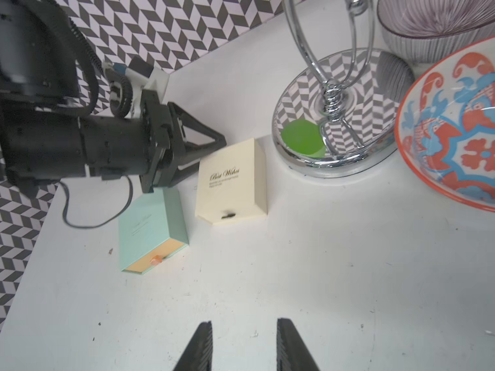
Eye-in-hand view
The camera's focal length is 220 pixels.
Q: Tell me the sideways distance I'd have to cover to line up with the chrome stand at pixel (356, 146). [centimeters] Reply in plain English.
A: To line the gripper up with the chrome stand at pixel (356, 146), it needs to move 12.2 cm to the right.
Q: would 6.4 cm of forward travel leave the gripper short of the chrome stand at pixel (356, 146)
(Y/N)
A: Y.
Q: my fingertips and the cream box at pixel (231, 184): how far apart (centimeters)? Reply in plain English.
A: Right now, the cream box at pixel (231, 184) is 17.6 cm from the gripper tips.
